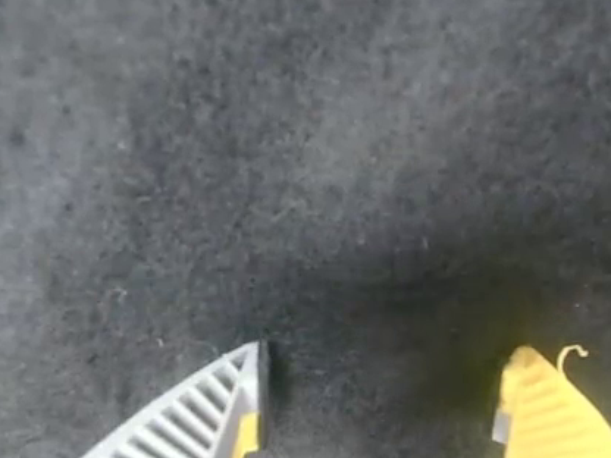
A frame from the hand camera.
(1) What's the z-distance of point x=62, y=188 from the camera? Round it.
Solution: Around 14 cm.
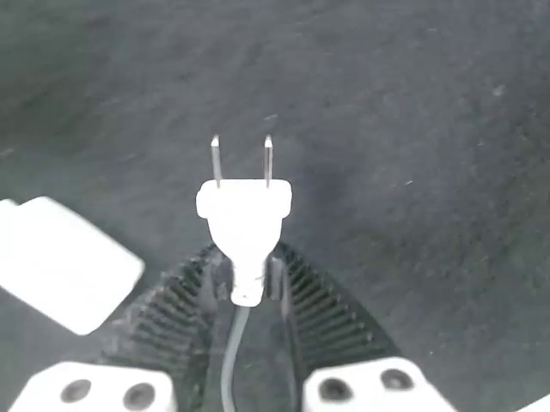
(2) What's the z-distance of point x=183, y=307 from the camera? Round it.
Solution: Around 9 cm.
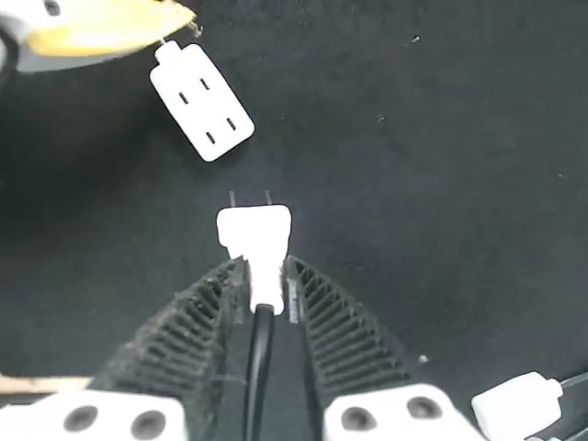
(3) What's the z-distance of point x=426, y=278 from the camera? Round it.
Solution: Around 25 cm.
